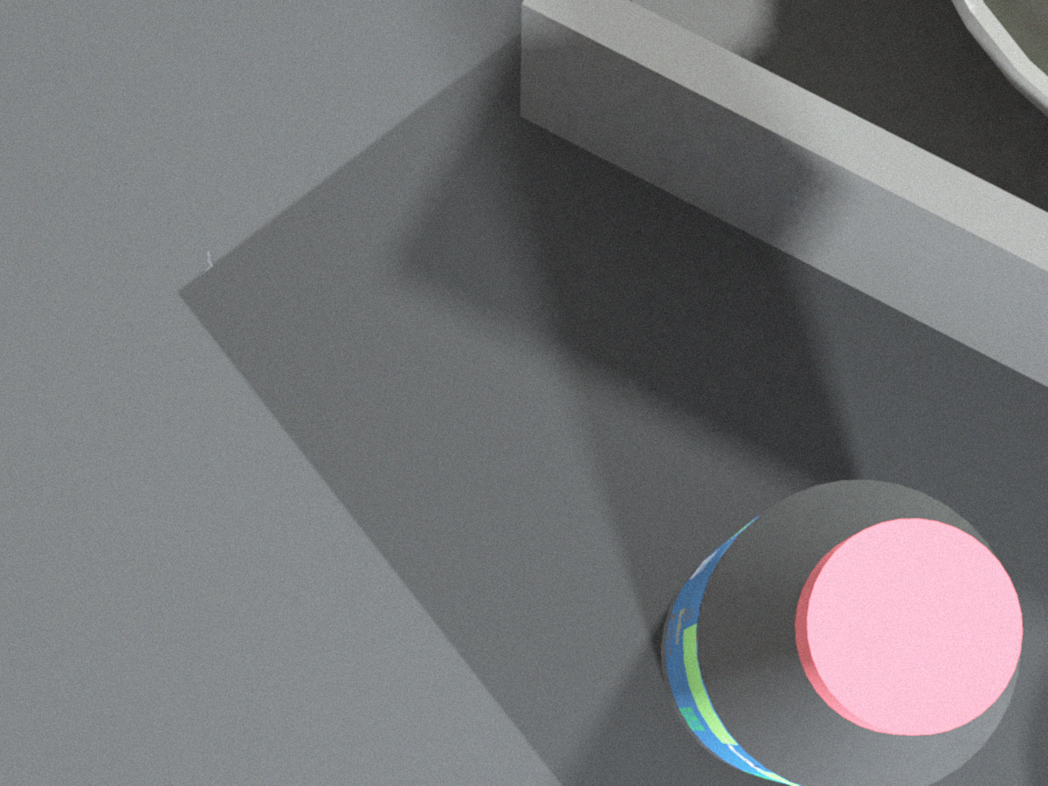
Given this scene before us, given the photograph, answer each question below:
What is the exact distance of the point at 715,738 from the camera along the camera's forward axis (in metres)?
0.395

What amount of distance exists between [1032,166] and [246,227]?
0.549 feet

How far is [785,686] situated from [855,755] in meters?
0.016

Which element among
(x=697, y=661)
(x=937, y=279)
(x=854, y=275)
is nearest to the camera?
(x=697, y=661)

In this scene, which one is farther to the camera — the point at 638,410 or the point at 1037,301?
the point at 638,410

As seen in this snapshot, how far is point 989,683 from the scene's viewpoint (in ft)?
0.994

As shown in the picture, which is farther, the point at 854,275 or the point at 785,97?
the point at 854,275

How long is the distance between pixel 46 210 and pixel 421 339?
84 millimetres

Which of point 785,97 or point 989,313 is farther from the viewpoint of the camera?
point 989,313

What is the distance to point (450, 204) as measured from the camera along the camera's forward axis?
0.465m

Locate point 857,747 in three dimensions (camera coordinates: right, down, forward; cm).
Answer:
(5.0, 5.3, 32.8)

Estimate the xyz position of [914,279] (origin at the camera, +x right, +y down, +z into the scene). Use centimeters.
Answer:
(7.8, -2.3, 43.3)

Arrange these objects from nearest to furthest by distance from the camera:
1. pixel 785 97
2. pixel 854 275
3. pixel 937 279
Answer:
pixel 785 97
pixel 937 279
pixel 854 275

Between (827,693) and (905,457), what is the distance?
0.517 feet

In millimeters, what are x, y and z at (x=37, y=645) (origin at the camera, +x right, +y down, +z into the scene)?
(-100, 52, 451)

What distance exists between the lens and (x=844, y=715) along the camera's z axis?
31.3 cm

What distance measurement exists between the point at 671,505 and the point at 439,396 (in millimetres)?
53

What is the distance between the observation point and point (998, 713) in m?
0.344

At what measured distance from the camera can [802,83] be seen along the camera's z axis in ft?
1.528

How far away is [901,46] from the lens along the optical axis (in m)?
0.467

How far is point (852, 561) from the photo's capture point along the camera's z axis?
0.305m

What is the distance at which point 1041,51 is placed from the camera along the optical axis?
0.448m

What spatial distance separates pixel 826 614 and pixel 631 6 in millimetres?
136
